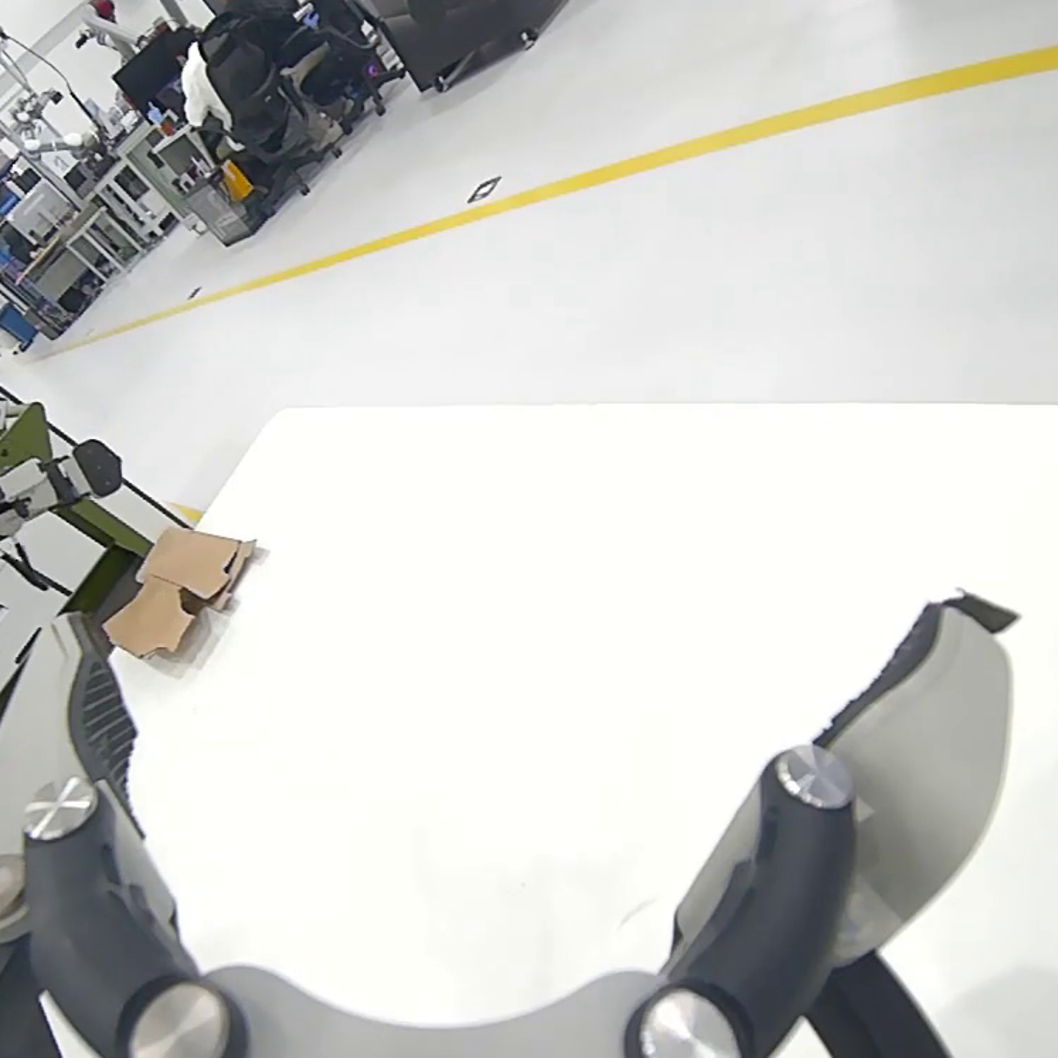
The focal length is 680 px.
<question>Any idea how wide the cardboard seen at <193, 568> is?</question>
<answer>Just about 14.2cm.</answer>
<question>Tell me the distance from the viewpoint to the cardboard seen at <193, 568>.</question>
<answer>Estimated at 69.5cm.</answer>
